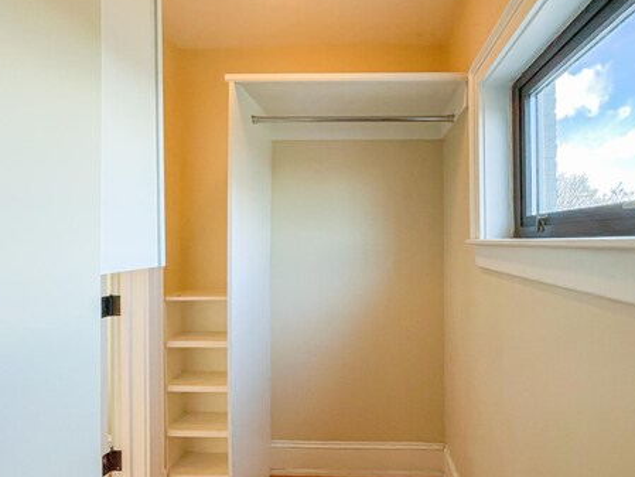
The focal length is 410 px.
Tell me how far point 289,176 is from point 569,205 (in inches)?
64.2

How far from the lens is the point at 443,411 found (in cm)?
228

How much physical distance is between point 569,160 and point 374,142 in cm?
138

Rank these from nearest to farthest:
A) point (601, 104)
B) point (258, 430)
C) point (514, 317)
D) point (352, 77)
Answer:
point (601, 104) → point (514, 317) → point (352, 77) → point (258, 430)

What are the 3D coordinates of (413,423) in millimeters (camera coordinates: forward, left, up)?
(2305, -573, -1099)

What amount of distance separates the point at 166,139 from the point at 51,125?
167 cm

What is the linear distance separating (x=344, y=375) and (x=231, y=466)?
2.73ft

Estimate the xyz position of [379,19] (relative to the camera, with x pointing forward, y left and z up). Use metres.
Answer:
(2.18, -0.34, 1.14)

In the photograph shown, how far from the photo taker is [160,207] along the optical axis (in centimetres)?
114

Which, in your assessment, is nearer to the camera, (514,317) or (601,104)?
(601,104)

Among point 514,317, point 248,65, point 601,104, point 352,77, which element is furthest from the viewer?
point 248,65

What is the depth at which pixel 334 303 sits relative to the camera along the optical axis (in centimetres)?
240

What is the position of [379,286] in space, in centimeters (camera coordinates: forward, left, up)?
(238, -38, -29)

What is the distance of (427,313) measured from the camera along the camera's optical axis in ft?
7.65

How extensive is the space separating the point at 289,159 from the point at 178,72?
834 mm

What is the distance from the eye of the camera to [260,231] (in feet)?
7.34

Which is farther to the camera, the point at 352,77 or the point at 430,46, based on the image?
the point at 430,46

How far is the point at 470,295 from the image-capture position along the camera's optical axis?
169 cm

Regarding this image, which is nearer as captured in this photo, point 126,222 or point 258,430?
point 126,222

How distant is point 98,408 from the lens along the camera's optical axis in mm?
894

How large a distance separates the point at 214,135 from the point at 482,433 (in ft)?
6.95

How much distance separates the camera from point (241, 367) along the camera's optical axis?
73.8 inches

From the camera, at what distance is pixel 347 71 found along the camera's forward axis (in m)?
2.49
